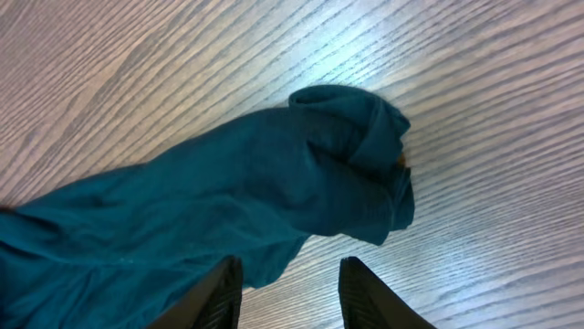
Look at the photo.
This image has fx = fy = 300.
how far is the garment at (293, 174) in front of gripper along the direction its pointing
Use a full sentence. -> Projected onto the approach axis, the distance from the fingertips to the garment comes to 127 mm.
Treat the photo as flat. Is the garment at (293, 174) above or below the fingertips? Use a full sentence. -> In the photo, the garment at (293, 174) is above the fingertips.
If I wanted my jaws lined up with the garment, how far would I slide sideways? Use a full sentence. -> To be in line with the garment, the fingertips should slide 2 mm to the right.
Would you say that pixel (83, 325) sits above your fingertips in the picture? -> No.
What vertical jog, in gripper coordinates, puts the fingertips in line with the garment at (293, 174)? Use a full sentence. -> The gripper's vertical error to the garment at (293, 174), expressed in its own frame, is 28 mm down.
